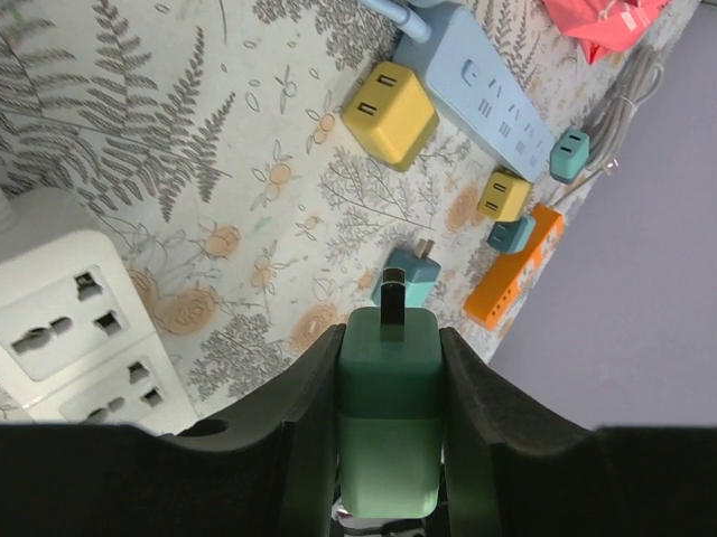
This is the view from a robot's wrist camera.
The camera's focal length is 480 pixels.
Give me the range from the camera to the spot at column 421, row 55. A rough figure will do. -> roughly 246mm
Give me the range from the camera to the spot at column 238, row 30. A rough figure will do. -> roughly 194mm
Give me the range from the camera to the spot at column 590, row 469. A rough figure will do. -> roughly 33mm
